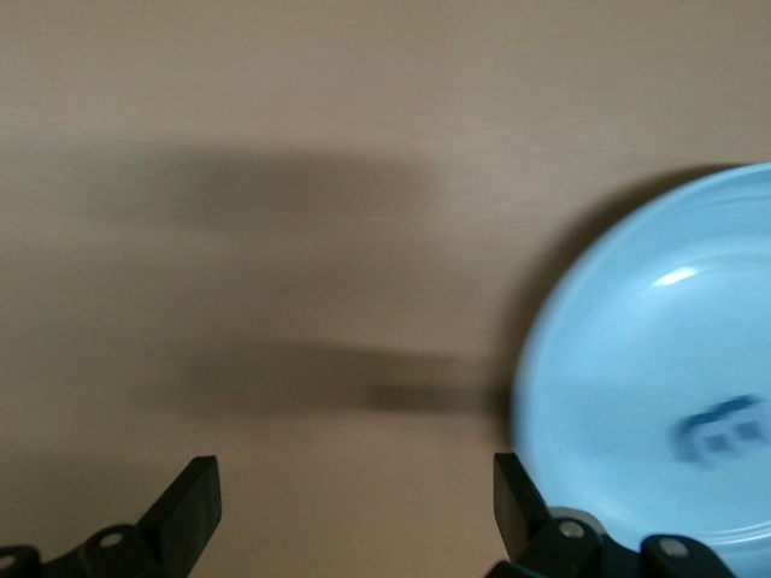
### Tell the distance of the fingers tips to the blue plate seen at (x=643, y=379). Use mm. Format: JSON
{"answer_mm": 133}

